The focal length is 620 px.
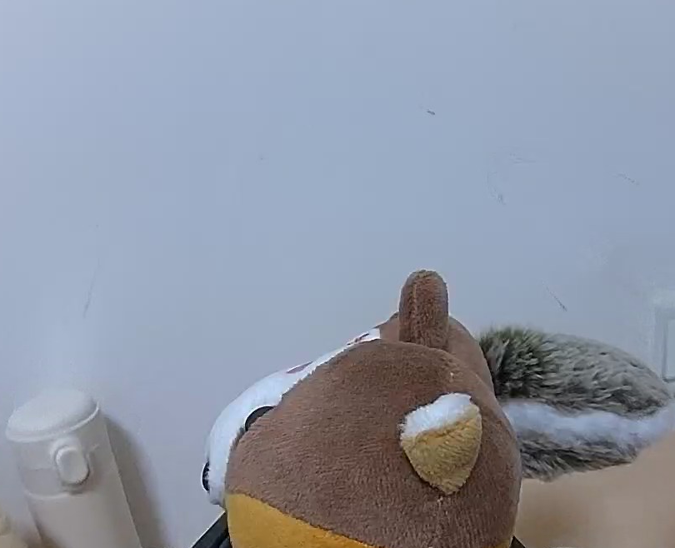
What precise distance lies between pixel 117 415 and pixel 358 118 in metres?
0.253

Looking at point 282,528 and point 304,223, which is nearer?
point 282,528

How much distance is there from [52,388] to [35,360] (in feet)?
0.073

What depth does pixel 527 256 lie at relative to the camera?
43.1 cm

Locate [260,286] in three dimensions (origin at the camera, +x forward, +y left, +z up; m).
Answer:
(0.400, 0.050, -0.007)

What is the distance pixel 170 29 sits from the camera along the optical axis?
0.363 meters

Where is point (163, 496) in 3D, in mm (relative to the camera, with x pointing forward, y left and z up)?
(410, 125, -155)

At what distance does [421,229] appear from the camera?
414 mm

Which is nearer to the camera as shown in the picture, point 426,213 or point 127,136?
point 127,136

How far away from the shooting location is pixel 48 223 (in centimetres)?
36.8

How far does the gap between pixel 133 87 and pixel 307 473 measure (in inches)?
13.23

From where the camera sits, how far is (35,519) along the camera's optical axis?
33.3cm

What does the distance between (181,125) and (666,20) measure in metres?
0.374

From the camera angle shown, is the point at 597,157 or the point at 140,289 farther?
the point at 597,157

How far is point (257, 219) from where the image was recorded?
0.394m

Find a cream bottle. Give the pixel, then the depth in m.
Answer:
(71, 473), 0.321 m

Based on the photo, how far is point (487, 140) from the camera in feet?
1.351

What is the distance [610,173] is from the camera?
1.417 feet
